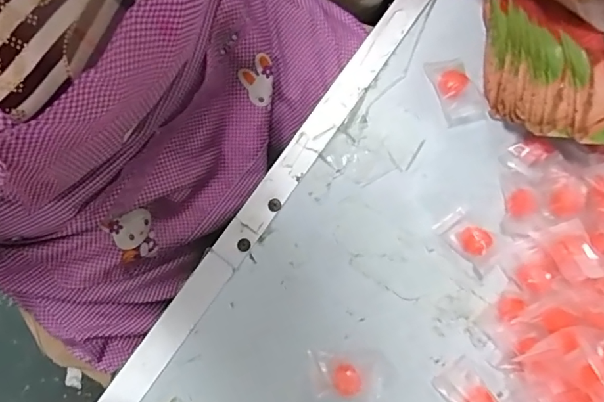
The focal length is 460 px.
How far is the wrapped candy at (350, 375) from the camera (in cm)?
32.8
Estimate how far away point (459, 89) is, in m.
0.365
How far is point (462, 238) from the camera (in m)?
0.334
